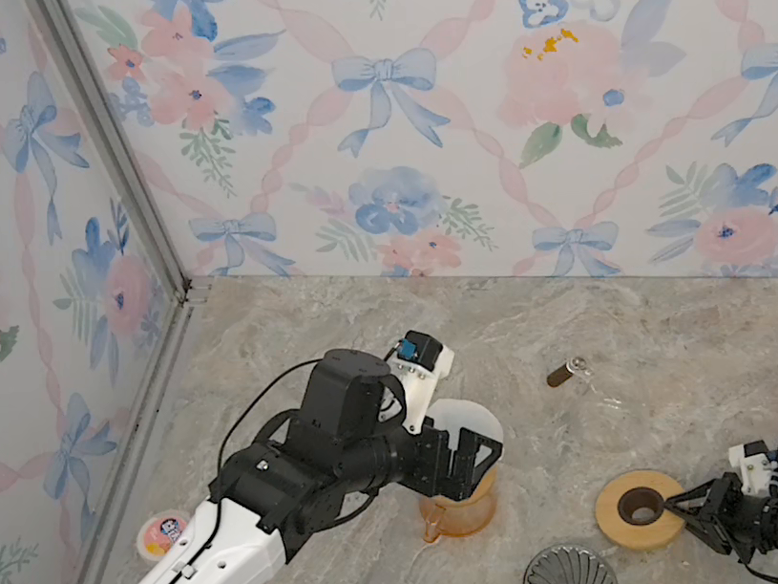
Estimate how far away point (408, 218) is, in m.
1.17
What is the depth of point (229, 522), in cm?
50.7
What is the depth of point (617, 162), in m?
1.09
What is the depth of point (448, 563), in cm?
91.6
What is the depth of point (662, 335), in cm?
117.0
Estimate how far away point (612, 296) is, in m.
1.22
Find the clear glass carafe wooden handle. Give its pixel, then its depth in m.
(562, 371), 1.008 m
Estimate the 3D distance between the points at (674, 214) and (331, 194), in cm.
55.7
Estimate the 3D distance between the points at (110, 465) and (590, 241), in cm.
83.3
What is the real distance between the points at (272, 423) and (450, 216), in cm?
66.1
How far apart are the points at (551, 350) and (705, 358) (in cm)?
24.7
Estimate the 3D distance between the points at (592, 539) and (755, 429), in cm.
31.0
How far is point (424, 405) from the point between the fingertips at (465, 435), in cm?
10.7
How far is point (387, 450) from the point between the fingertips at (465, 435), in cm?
14.2
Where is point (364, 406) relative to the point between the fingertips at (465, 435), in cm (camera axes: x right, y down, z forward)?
-8.0, -4.3, -18.0
